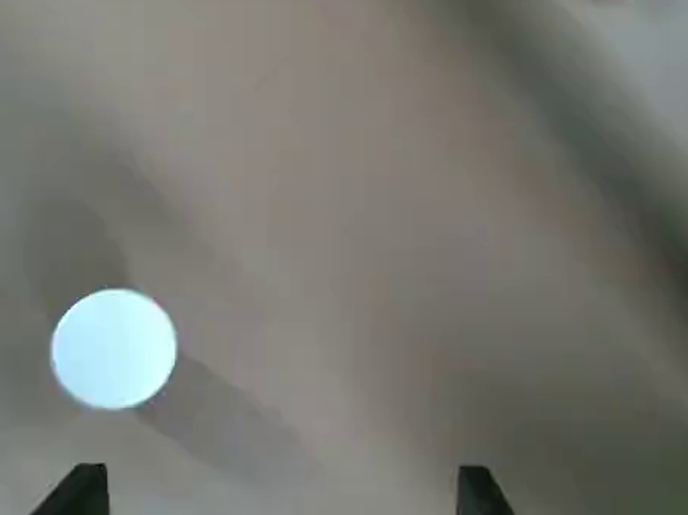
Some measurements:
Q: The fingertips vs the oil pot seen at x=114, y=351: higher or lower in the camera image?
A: Lower.
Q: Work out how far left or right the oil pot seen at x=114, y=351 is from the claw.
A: Left: 3.7 in.
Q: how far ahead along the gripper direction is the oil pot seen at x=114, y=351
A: 5.3 in.
